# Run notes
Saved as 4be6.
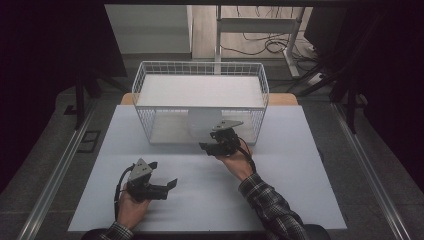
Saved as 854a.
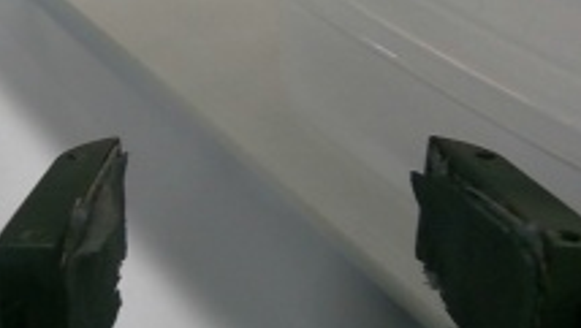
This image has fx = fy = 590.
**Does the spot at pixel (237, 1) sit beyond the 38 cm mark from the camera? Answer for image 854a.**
No

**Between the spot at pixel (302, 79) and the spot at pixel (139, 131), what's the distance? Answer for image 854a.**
6.3 cm

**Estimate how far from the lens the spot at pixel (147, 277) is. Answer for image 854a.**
18.0 cm

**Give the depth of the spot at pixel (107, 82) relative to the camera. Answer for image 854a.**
22.6 cm

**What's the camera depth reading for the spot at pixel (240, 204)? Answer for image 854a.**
19.6 cm

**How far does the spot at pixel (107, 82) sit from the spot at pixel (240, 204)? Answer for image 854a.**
7.8 cm

